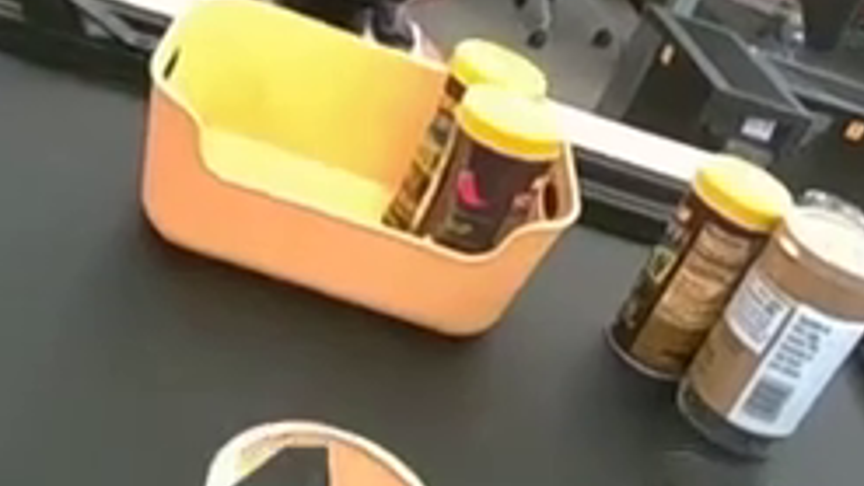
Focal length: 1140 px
Prompt: Which side edge of the image is the yellow-lidded jar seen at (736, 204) not nearer to than the yellow lid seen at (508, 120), right or left?
Response: Left.

Prompt: Which side of the yellow lid is the inner side, facing the yellow-lidded jar, in the image, right or left?
Response: Right.

Prompt: Using top-left origin pixel coordinates, which of the yellow-lidded jar or the yellow lid has the maximum vertical coordinate?
Response: The yellow-lidded jar.

Prompt: If the picture loses rows of pixels from its bottom, does the yellow lid outlast the yellow-lidded jar?
Response: Yes.

